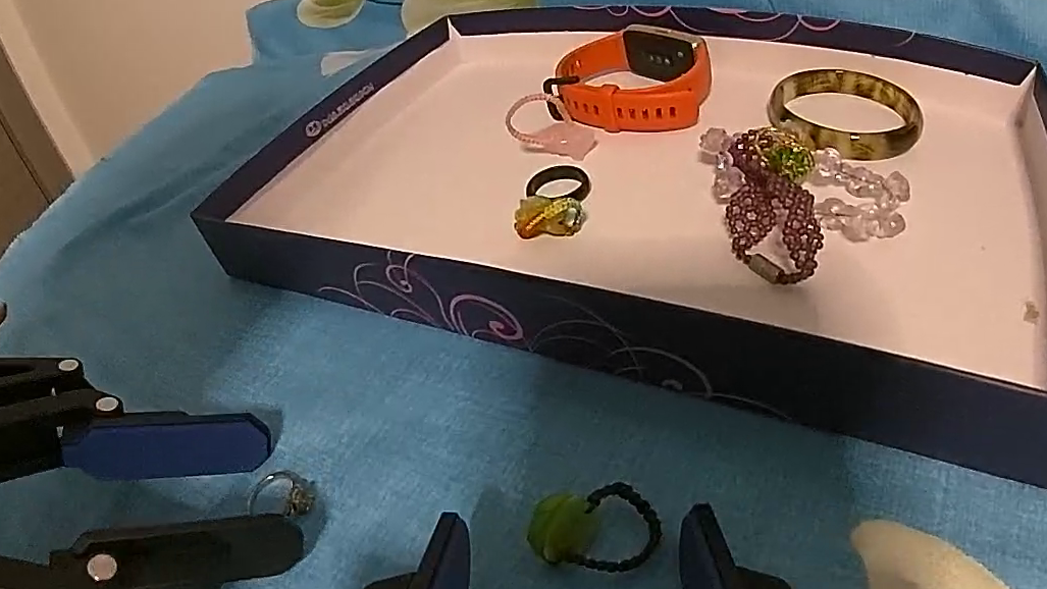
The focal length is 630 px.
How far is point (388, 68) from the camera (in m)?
0.279
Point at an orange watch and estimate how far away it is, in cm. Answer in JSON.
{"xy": [656, 52], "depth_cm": 24.8}
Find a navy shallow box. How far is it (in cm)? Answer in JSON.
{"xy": [966, 337], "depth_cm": 14.4}
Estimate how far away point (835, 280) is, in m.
0.165
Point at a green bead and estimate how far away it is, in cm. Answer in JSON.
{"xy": [559, 526], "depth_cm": 12.6}
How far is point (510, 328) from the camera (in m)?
0.163
